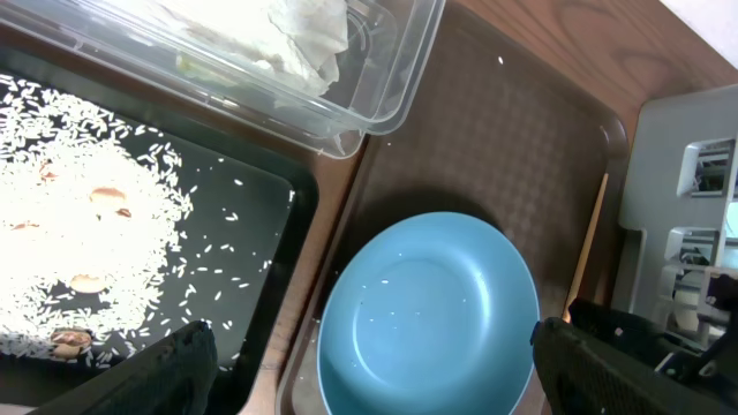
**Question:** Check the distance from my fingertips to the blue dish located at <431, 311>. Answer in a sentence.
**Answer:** The distance separating the blue dish located at <431, 311> from the fingertips is 0.257 m.

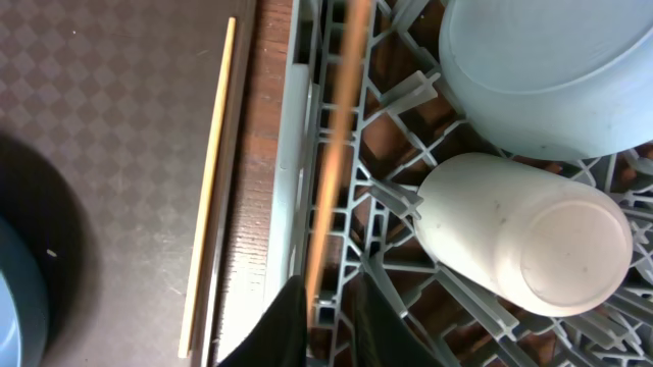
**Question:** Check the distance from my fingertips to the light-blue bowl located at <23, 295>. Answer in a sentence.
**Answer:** The distance separating the light-blue bowl located at <23, 295> from the fingertips is 0.206 m.

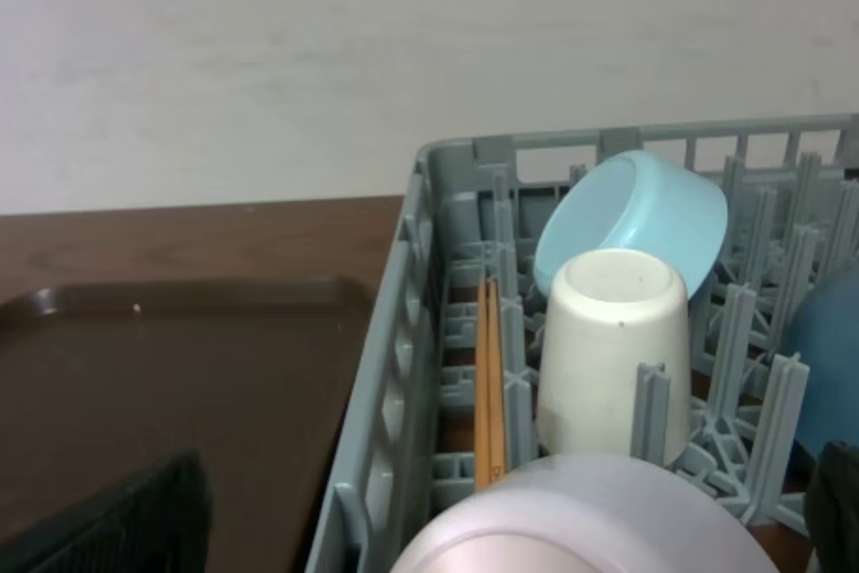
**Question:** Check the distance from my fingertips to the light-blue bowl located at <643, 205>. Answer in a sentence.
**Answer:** The distance separating the light-blue bowl located at <643, 205> from the fingertips is 0.233 m.

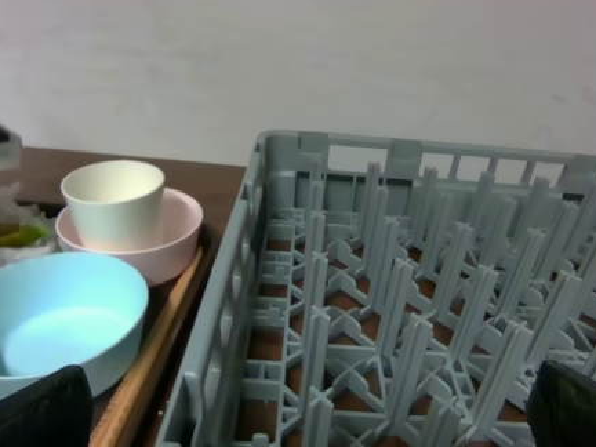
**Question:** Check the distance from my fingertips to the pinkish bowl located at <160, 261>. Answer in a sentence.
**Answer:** The distance separating the pinkish bowl located at <160, 261> from the fingertips is 0.283 m.

